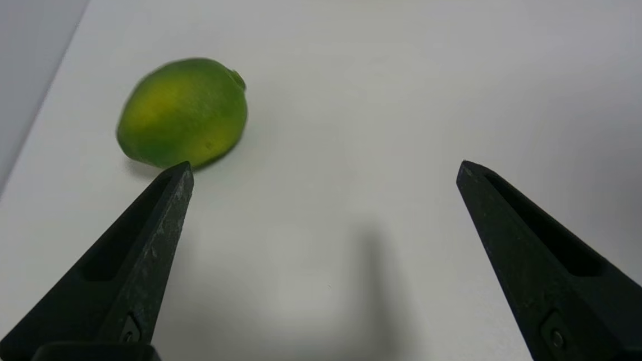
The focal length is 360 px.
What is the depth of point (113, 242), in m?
0.084
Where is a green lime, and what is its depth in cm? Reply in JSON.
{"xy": [182, 113], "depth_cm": 21.5}
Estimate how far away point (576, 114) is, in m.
0.207
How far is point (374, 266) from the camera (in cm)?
18.9
